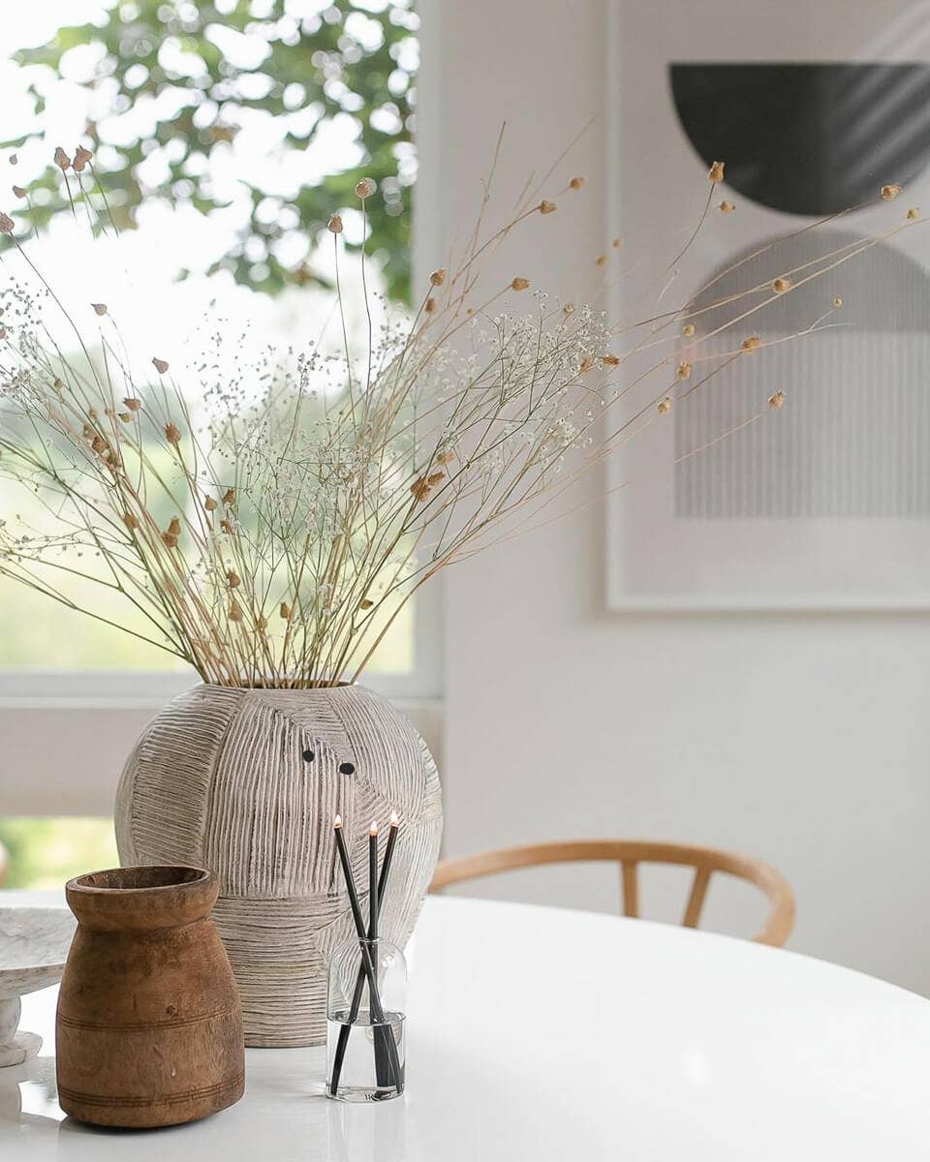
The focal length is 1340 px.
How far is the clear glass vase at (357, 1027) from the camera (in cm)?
89.3
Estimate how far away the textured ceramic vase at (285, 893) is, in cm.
96.6
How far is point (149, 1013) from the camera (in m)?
0.83
